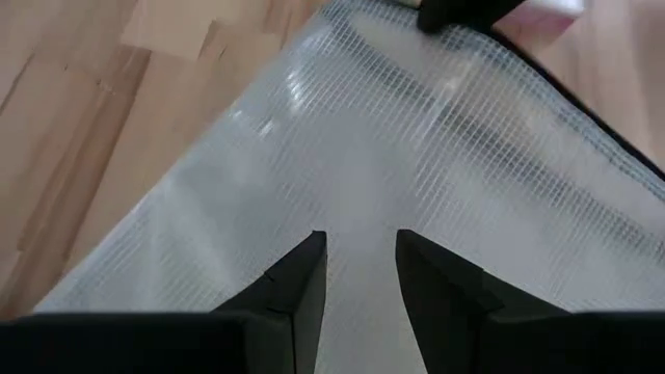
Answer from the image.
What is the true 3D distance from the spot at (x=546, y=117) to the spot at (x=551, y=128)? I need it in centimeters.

The distance is about 0.8 cm.

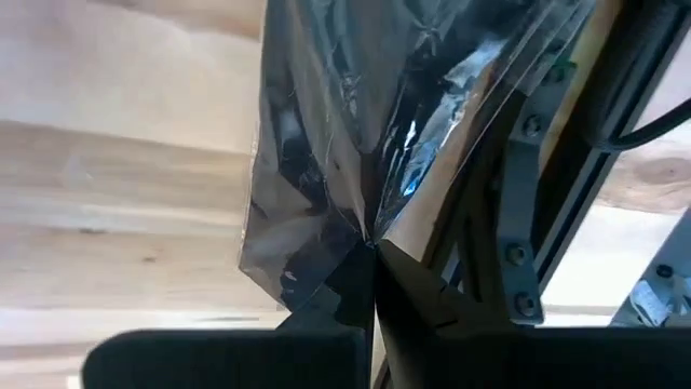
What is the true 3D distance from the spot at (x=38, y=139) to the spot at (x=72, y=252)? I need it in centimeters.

The distance is about 5.1 cm.

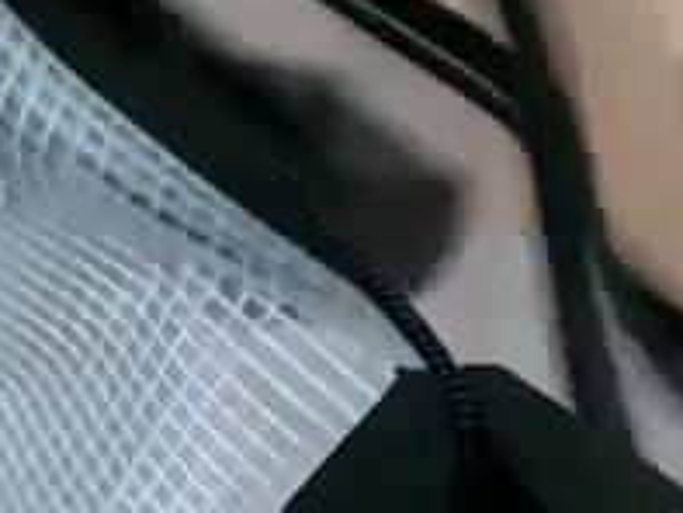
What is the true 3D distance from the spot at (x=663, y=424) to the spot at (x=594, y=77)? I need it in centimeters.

The distance is about 9.2 cm.

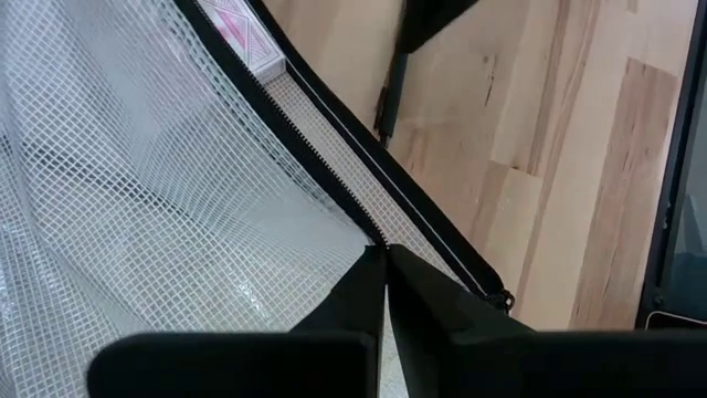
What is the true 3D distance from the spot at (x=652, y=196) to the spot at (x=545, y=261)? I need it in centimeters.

The distance is about 10.5 cm.

